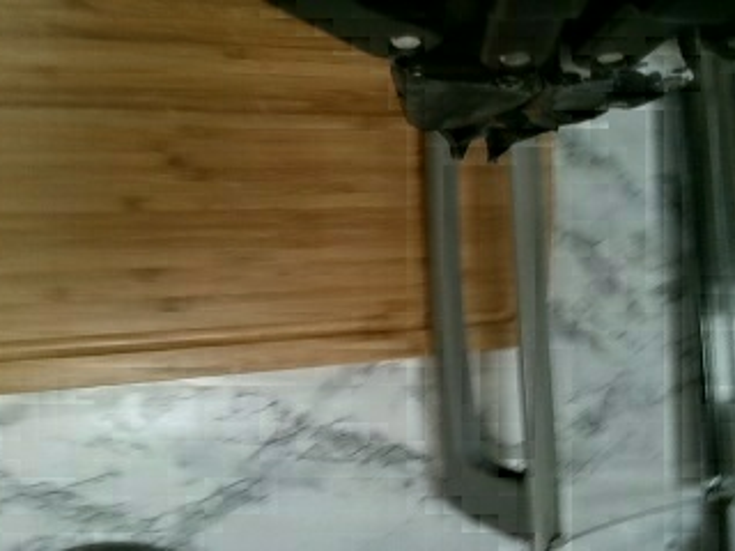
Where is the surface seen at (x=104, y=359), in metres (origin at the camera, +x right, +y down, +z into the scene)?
(-0.126, 0.040, 0.338)

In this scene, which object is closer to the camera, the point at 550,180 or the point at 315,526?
the point at 315,526

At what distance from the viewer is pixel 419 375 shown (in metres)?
0.407

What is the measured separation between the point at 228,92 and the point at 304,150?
4.9cm

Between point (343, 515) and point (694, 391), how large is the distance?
0.246 metres

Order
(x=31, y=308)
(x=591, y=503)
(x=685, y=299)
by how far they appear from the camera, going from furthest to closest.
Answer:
1. (x=685, y=299)
2. (x=591, y=503)
3. (x=31, y=308)

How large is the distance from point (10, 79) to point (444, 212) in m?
0.227

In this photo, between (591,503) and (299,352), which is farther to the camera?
(591,503)

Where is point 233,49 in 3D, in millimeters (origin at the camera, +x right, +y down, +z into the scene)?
(-71, -120, 373)

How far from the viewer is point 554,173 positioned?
450 mm

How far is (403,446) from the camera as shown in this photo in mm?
400

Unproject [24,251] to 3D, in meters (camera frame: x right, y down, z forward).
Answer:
(-0.162, -0.011, 0.332)

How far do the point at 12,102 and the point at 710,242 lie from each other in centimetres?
40.4

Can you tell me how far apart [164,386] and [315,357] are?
7.9 centimetres

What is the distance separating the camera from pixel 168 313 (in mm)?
349

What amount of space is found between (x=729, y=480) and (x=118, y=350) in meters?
0.358

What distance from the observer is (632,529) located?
1.451 ft

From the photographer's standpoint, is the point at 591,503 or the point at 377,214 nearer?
the point at 377,214

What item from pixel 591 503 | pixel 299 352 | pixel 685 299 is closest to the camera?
pixel 299 352

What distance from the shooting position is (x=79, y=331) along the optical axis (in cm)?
33.6

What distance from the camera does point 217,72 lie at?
369 millimetres

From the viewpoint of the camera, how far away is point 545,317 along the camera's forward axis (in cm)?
35.5

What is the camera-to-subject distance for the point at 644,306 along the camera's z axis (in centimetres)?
46.1
